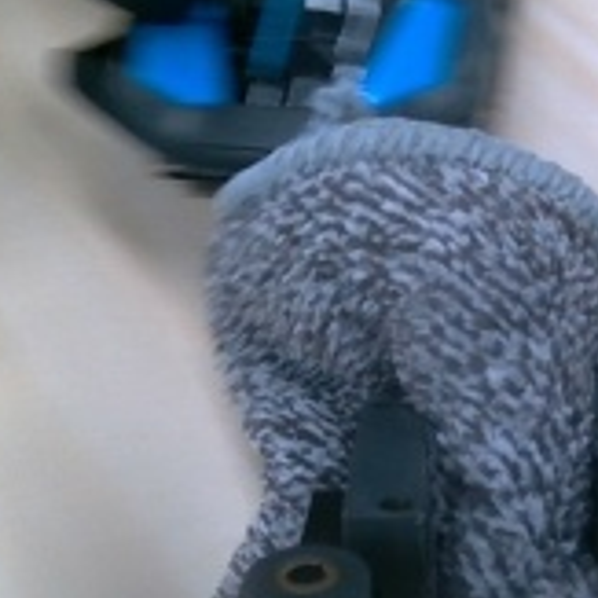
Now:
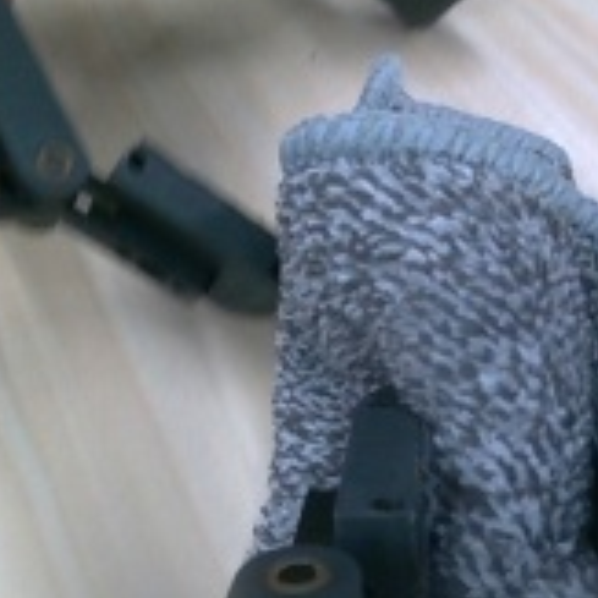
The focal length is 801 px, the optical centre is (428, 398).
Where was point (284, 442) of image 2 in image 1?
moved
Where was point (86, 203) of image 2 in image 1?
moved
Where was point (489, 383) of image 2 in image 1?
moved
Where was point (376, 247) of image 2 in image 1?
moved
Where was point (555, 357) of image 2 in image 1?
moved
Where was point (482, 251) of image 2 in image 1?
moved
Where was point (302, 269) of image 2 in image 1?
moved
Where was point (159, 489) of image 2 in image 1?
out of view
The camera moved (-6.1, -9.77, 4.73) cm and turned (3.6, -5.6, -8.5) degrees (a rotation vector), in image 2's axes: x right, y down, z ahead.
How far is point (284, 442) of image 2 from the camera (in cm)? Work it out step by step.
In image 1: it moved, so can't triangulate
Depth by eye ≈ 9.8 cm
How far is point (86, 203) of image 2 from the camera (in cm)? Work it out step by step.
In image 1: it moved, so can't triangulate
Depth by eye ≈ 12.4 cm
